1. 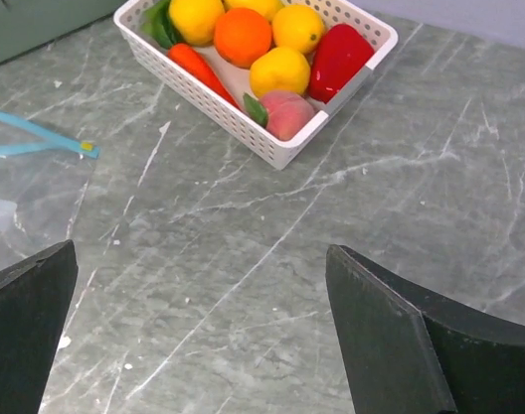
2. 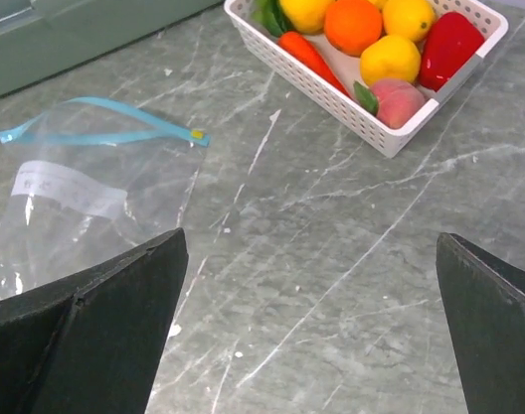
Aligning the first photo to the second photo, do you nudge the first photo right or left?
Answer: right
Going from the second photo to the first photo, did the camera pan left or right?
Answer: right
